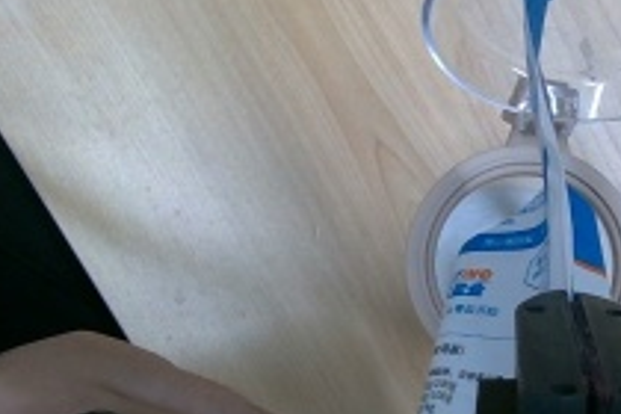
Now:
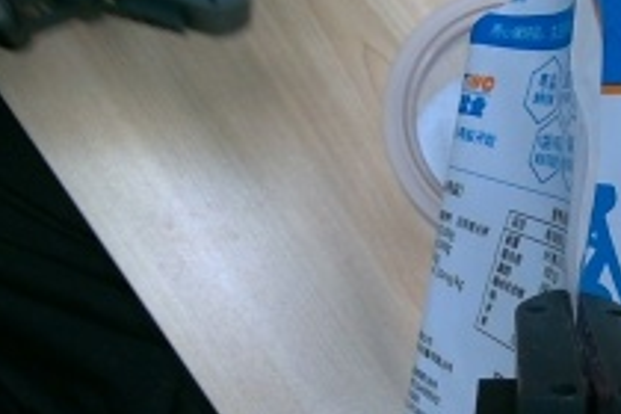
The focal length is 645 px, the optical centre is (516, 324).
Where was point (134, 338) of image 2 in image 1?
hidden
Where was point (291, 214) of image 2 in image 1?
[297, 296]
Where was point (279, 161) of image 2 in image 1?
[289, 245]
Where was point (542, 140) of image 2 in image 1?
hidden
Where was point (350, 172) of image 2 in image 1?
[356, 260]
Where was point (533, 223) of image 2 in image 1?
hidden
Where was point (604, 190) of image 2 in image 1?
hidden
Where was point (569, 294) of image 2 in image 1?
moved
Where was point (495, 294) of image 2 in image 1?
out of view
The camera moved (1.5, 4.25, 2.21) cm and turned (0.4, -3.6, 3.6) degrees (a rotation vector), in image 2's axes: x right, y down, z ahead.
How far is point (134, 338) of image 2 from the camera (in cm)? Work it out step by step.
Match in image 1: hidden, so can't triangulate
Depth ≈ 30.2 cm
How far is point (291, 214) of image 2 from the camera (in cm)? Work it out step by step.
Match in image 1: (297, 296)
Lens distortion: small
With the camera's turn undone = (297, 296) rotated by (-0.4, 3.6, -3.6) degrees = (340, 313)
Parallax in y = 313 - 214 = 99 px
Pixels from centre = 313 - 324 = -11 px
Depth = (focal length × move down - pixels from centre × move ahead) / parallax = (645 × 4.25 - (-11) × 2.21) / 99 = (2741.25 - (-24.31)) / 99 = 2765.56 / 99 = 27.9 cm
